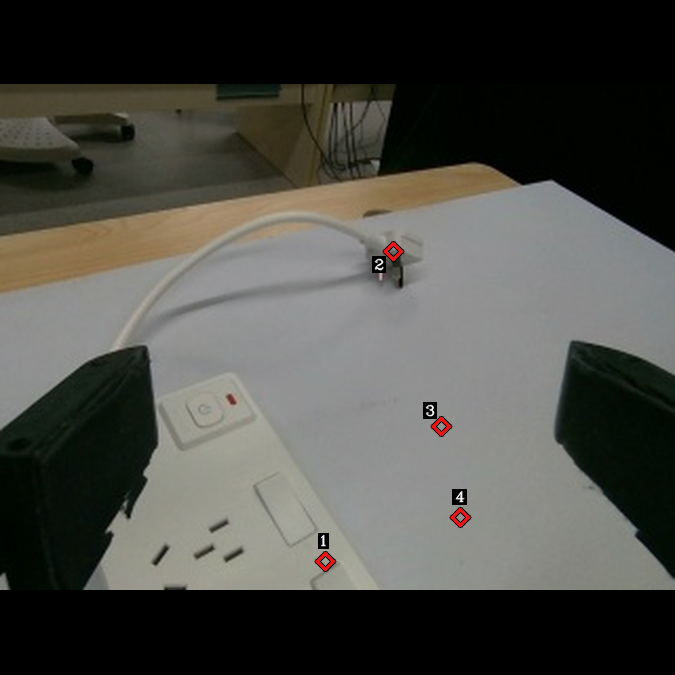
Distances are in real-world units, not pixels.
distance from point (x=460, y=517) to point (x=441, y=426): 2 inches.
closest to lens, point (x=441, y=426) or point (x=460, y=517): Point (x=460, y=517).
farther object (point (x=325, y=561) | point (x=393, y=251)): Point (x=393, y=251).
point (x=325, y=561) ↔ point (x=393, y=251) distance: 9 inches.
